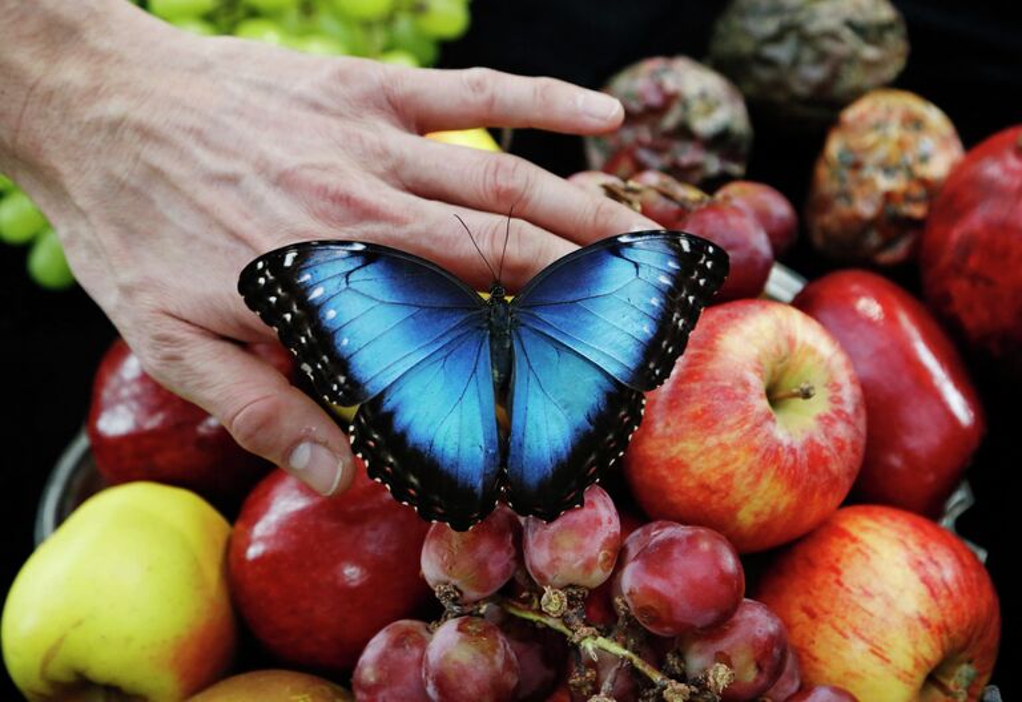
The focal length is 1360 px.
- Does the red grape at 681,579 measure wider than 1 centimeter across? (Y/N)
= Y
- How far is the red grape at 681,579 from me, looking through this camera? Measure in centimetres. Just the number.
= 29.2
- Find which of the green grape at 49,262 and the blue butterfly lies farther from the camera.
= green grape
